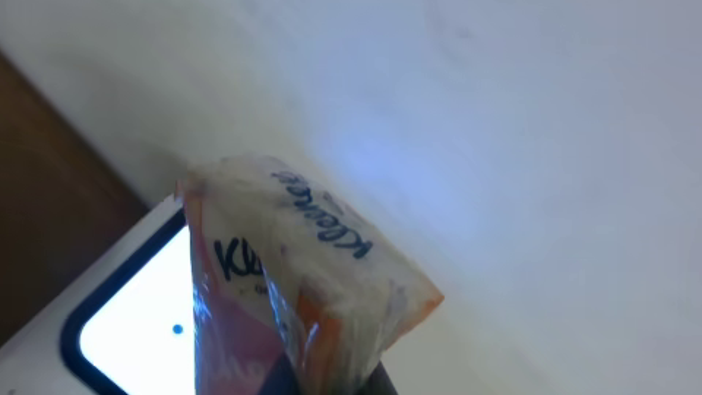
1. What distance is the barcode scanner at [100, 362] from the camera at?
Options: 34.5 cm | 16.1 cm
16.1 cm
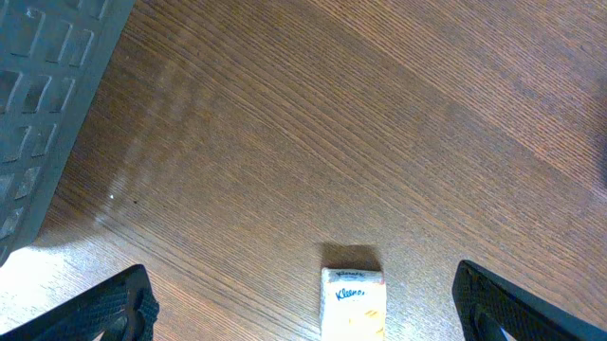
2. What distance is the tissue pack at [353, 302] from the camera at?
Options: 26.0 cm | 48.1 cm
26.0 cm
